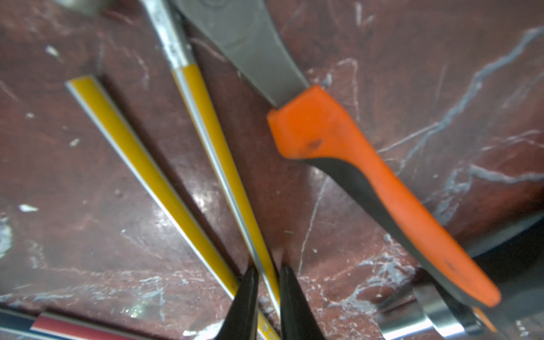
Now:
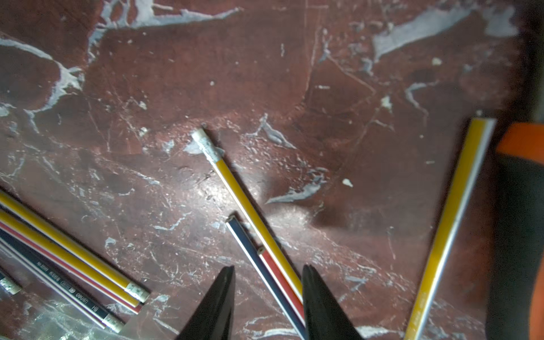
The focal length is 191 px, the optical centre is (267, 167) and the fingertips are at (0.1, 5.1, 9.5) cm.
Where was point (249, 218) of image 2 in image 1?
out of view
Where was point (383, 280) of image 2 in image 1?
[176, 282]
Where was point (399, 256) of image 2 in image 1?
[161, 253]
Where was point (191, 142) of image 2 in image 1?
out of view
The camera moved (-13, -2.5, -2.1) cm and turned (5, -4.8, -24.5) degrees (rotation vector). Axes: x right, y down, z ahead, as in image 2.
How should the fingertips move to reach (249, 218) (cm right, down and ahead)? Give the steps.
Match in image 1: out of view, so can't triangulate
Depth ≈ 12.0 cm
Right of the camera ≈ -1.1 cm
Down from the camera ≈ 3.0 cm
From the fingertips = (right, down, depth) − fingertips = (-1.1, 3.0, 12.0) − (0.1, 5.1, 9.5) = (-1.2, -2.1, 2.5) cm
If I closed now, would that point be between the fingertips? no
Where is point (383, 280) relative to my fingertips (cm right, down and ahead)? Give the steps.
Match in image 1: (176, 282)
Lens distortion: small
Corrected for the turn = (176, 282) rotated by (-5, 4.8, 24.5) degrees = (148, 253)
Disparity in x = 148 − 383 = -235 px
Pixels from centre = 148 − 267 = -119 px
Depth = (focal length × move right − pixels from centre × move ahead) / disparity = (191 × (-13) − (-119) × (-2.1)) / (-235) = (-2483 − 249.9) / (-235) = -2732.9 / (-235) = 11.6 cm
Right of the camera ≈ 7.1 cm
Down from the camera ≈ 6.4 cm
From the fingertips = (right, down, depth) − fingertips = (7.1, 6.4, 11.6) − (0.1, 5.1, 9.5) = (7.0, 1.3, 2.1) cm
If I closed now, would that point be between the fingertips? no
